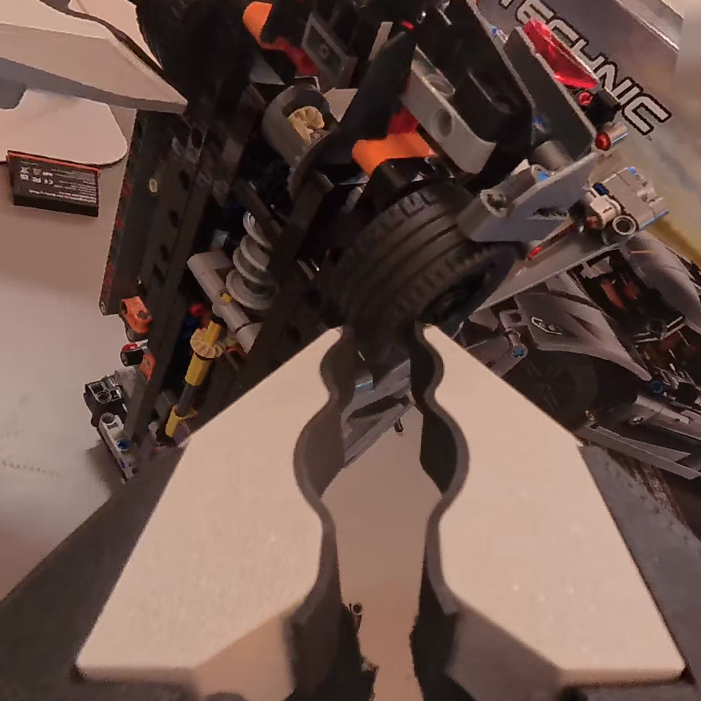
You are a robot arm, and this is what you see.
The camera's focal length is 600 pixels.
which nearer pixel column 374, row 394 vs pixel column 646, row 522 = Pixel column 646, row 522.
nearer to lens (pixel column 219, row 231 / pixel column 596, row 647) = Pixel column 596, row 647.
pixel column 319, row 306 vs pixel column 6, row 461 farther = Pixel column 6, row 461.
